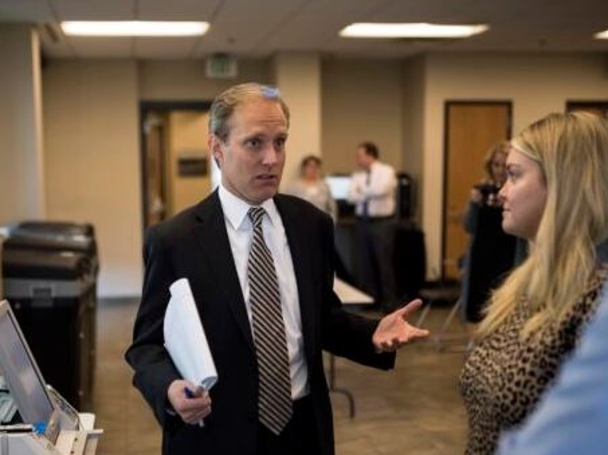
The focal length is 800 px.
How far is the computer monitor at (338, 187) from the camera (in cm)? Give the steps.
Edge pixels: (326, 182), (352, 182)
Actual size ≈ 29.9 cm
Size in pixels = 352 - 326 = 26 px
Depth = focal length × actual size / size in pixels = 800 × 29.9 / 26 = 920.0 cm
